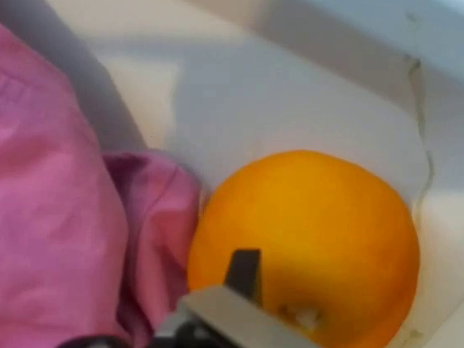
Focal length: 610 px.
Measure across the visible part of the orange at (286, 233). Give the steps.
Actual size ≈ 8.1 cm
Edge pixels: (209, 197), (415, 293)
Apparent size = sqrt((415 - 209)^2 + (293 - 197)^2) = 227 px
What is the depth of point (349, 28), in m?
0.179
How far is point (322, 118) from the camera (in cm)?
20.3
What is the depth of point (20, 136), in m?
0.170
